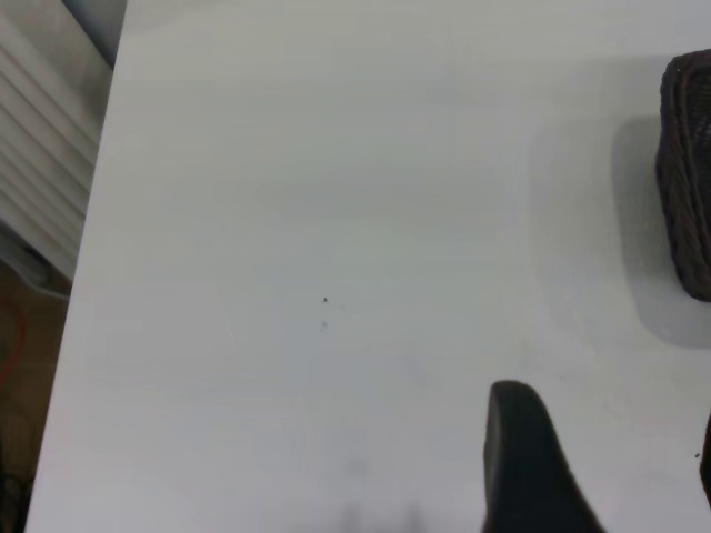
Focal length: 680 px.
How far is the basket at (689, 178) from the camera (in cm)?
49.9
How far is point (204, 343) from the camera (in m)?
0.546
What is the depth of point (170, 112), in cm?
62.6
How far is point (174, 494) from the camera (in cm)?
50.6
